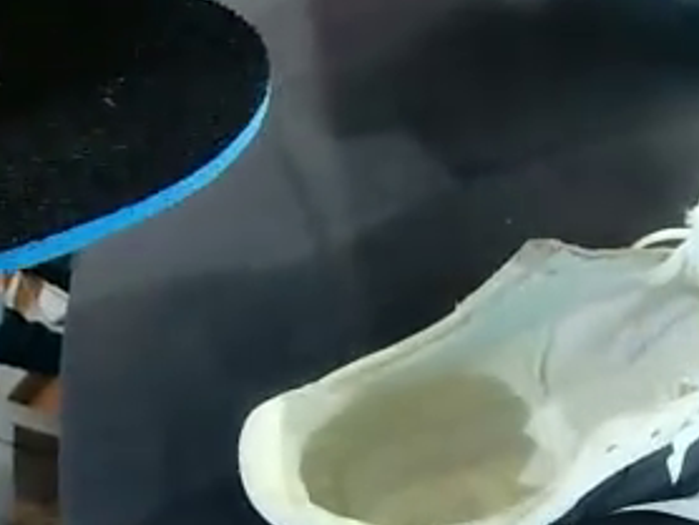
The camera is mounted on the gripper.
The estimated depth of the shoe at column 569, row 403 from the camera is 20.0 cm.
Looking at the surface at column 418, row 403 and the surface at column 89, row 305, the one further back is the surface at column 89, row 305.
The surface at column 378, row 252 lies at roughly 32.4 cm from the camera.
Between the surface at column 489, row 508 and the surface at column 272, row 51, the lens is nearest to the surface at column 489, row 508.
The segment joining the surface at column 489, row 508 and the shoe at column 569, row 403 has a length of 5.7 cm.
